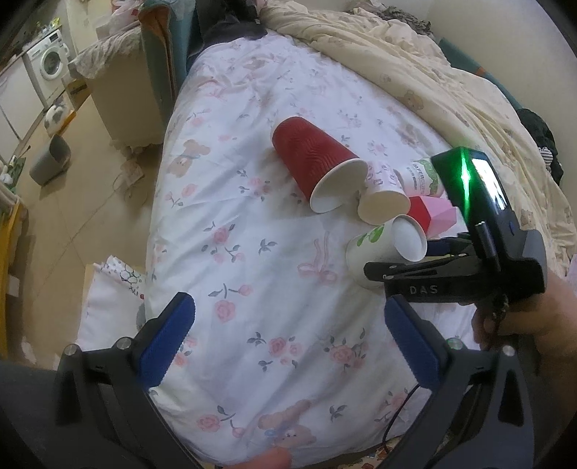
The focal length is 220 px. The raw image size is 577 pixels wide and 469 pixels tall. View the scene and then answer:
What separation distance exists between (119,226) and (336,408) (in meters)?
0.899

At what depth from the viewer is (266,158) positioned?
0.308m

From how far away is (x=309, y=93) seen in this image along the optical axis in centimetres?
40.0

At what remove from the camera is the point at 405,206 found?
26.0cm

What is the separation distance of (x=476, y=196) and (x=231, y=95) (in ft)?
1.327

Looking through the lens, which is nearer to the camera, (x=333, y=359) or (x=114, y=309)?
(x=333, y=359)

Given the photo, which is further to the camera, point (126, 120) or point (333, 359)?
point (126, 120)

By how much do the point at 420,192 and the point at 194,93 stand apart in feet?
1.393

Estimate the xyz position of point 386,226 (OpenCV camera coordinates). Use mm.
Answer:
(100, -8, 213)

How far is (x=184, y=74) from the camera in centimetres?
35.8

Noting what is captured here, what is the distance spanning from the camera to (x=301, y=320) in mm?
222

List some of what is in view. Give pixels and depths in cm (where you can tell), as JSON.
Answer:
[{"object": "floor", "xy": [87, 216]}, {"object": "floral bedsheet", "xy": [251, 234], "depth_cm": 25.4}, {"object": "beige duvet", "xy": [433, 77]}]

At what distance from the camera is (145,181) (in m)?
0.779

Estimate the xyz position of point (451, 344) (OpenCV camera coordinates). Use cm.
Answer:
(6.1, 4.2, 6.1)

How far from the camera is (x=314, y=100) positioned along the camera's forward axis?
393mm

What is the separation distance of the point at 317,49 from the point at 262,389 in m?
0.834

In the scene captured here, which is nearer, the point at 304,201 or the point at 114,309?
the point at 304,201

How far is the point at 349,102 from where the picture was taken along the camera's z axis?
42.1 cm
